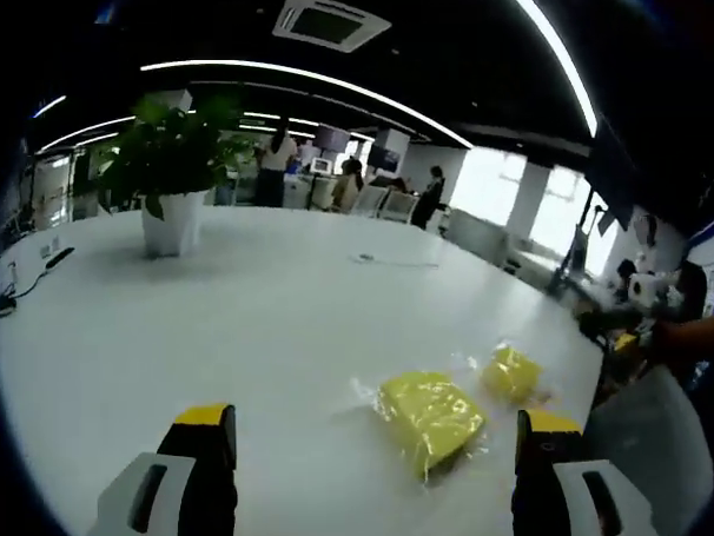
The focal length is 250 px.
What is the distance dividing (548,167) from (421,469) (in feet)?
17.718

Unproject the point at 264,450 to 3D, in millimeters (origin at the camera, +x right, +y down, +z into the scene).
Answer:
(-77, 139, 147)

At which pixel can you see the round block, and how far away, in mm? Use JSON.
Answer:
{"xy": [510, 371], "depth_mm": 242}

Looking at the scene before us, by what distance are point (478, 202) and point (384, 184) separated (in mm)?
2596

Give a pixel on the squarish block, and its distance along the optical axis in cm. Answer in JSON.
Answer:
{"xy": [429, 412], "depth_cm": 17.2}

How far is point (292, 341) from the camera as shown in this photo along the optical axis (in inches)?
11.19

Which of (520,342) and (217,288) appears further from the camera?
(520,342)

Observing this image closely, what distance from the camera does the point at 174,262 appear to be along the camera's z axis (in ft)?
1.281

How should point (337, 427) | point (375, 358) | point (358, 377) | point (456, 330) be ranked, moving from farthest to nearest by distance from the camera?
point (456, 330), point (375, 358), point (358, 377), point (337, 427)

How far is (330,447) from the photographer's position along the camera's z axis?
16.5 centimetres

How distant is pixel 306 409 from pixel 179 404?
123 mm

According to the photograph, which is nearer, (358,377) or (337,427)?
(337,427)

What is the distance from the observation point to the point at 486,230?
1.595 m

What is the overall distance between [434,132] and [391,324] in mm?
6324

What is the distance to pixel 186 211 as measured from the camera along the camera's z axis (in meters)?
0.391

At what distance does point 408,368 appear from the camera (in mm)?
282

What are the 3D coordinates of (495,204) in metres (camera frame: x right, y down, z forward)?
(2.839, -1.398, 4.524)

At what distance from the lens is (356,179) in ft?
8.834

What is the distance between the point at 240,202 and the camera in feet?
9.169
